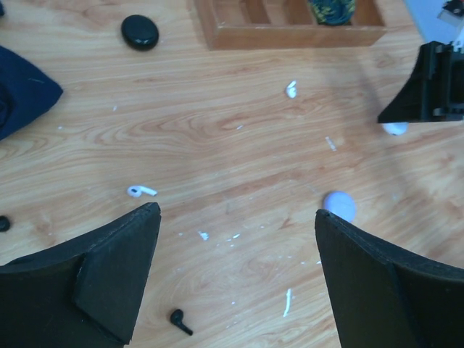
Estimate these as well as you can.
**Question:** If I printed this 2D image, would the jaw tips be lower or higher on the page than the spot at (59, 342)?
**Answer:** Higher

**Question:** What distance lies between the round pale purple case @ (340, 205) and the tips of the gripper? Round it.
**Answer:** 30 cm

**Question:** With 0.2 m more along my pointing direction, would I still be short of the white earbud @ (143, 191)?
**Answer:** No

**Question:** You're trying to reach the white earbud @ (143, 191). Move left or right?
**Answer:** Left

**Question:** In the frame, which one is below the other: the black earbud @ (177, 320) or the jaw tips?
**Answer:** The black earbud @ (177, 320)

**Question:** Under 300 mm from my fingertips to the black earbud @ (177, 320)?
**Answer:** Yes

